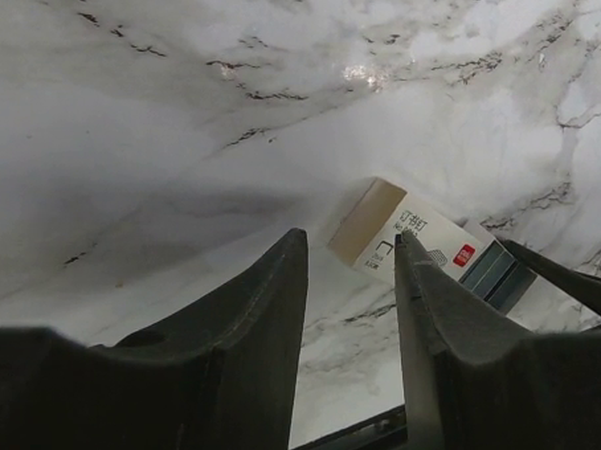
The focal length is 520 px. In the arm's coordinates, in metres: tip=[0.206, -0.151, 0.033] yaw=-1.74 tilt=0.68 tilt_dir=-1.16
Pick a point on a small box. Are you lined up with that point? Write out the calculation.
Small box: at (388, 209)
Spot straight below the gripper: (314, 207)
Gap right in the picture: about 0.020 m
Gap up in the picture: about -0.002 m
Picture right, in the arm's axes = (cos(yaw), sin(yaw)) = (cos(-1.74), sin(-1.74)) = (-0.168, -0.986)
Picture up, in the arm's axes = (-sin(yaw), cos(yaw)) = (0.986, -0.168)
Move = gap right * picture right + gap up * picture up = 0.020 * (-0.168, -0.986) + (-0.002) * (0.986, -0.168) = (-0.005, -0.019) m
Goal = tip + move = (0.206, -0.151) + (-0.005, -0.019) = (0.201, -0.170) m
Length of the move = sqrt((-0.005)^2 + (-0.019)^2) = 0.01965 m
Lined up (within 0.02 m)? 0.01965 < 0.02, so yes
